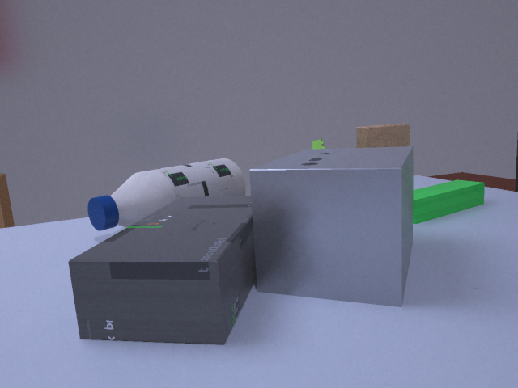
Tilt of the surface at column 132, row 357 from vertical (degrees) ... 90 deg
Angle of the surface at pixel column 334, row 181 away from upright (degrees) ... 0 deg
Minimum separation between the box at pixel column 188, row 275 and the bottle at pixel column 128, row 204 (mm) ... 35 mm
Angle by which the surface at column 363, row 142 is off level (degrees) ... 90 deg
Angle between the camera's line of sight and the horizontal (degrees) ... 11 deg
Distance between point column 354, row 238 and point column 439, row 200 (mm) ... 212 mm
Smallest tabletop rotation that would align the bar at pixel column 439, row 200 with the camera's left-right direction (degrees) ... 33 deg
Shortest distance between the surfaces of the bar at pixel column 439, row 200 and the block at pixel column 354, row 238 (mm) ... 58 mm
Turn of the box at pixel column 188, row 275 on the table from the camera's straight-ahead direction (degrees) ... 11 deg
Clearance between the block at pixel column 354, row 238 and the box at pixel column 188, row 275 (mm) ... 5 mm
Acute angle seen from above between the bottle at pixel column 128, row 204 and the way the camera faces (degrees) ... 42 deg
